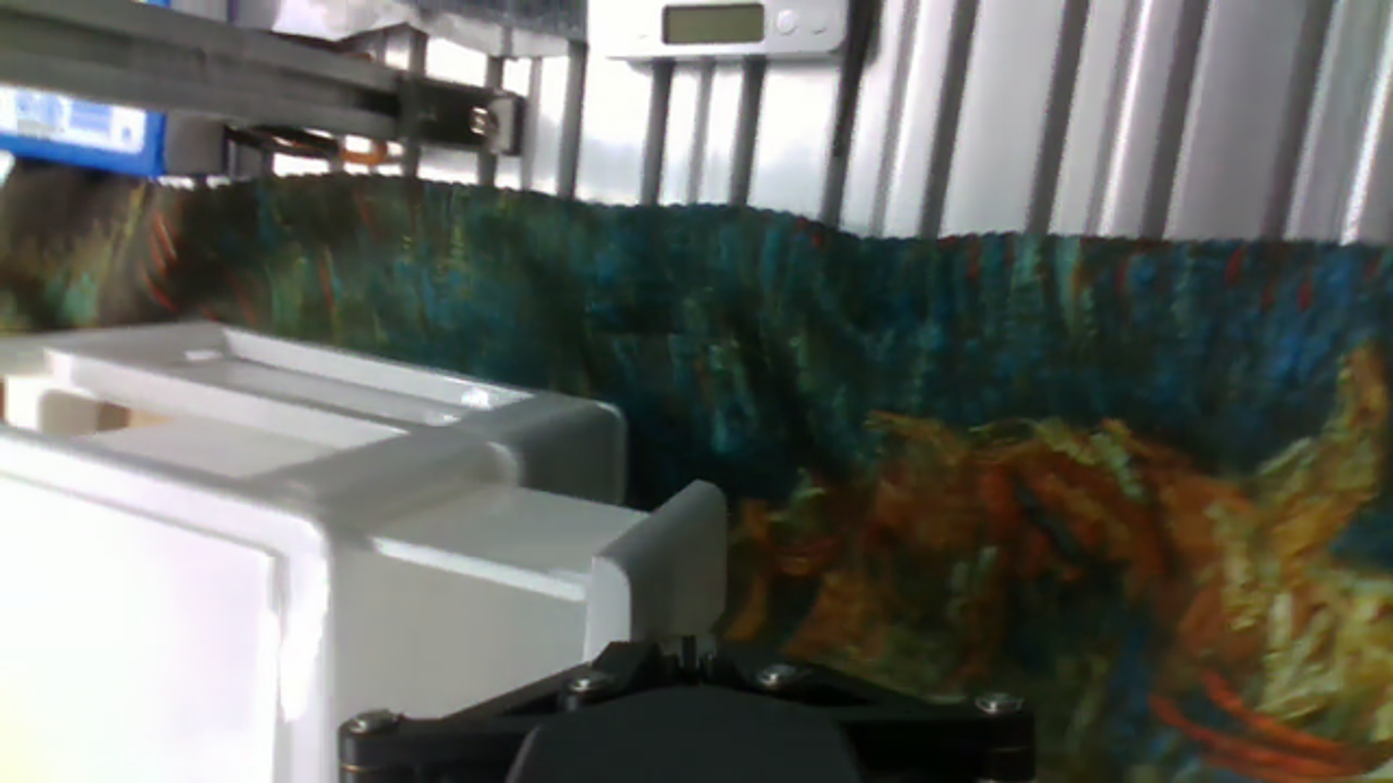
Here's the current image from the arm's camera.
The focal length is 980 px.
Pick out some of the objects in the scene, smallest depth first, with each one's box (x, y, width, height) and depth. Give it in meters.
1. white plastic drawer box: [0, 324, 725, 459]; 0.280 m
2. metal bar: [0, 0, 522, 154]; 0.291 m
3. metal bar: [1025, 0, 65, 233]; 0.369 m
4. colorful painted cloth: [0, 174, 1393, 609]; 0.372 m
5. metal bar: [818, 0, 64, 226]; 0.387 m
6. metal bar: [729, 57, 37, 150]; 0.403 m
7. metal bar: [640, 61, 35, 143]; 0.413 m
8. metal bar: [555, 41, 35, 157]; 0.425 m
9. metal bar: [477, 57, 28, 130]; 0.432 m
10. metal bar: [403, 28, 26, 150]; 0.440 m

